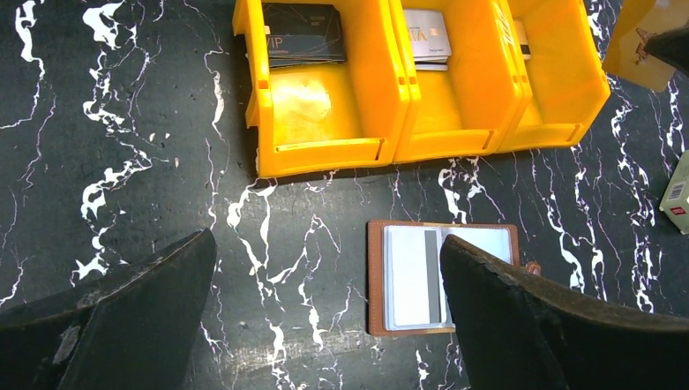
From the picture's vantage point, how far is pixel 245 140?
0.334 m

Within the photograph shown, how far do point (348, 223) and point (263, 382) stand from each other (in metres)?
0.151

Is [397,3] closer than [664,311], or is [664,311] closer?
[397,3]

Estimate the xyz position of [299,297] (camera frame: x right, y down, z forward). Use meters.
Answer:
(-0.039, 0.088, 0.325)

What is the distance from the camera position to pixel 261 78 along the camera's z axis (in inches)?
10.49

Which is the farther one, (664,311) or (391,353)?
(664,311)

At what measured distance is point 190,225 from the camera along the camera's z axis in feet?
1.000

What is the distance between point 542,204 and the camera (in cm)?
44.4

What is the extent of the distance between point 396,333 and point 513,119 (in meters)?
0.228

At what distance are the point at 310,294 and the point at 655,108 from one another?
1.850 feet

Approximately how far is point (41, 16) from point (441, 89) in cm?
37.0

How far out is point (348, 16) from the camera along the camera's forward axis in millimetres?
366

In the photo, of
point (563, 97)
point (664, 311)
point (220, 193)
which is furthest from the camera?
point (664, 311)

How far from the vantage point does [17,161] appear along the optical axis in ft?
0.884

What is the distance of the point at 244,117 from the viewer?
0.338 meters

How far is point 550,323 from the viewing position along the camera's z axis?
0.076m

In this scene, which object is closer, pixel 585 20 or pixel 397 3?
pixel 397 3

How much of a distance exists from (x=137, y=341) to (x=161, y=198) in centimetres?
23.5

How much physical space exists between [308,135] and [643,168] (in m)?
0.467

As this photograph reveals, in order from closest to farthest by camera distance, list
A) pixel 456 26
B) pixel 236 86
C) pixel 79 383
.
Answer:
pixel 79 383
pixel 236 86
pixel 456 26

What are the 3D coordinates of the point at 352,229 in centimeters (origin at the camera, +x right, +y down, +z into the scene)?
(0.7, 3.2, 35.4)

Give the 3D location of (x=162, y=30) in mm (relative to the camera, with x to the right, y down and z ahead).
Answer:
(-159, -144, 325)

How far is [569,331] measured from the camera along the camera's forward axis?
7.0cm
